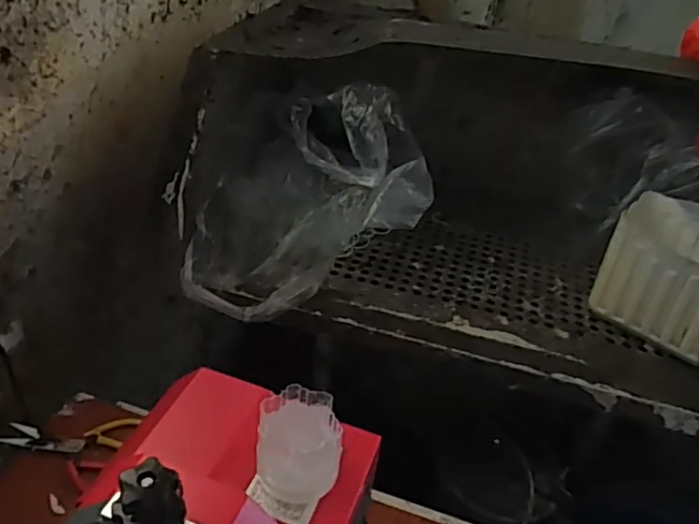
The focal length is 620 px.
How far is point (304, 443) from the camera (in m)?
0.527
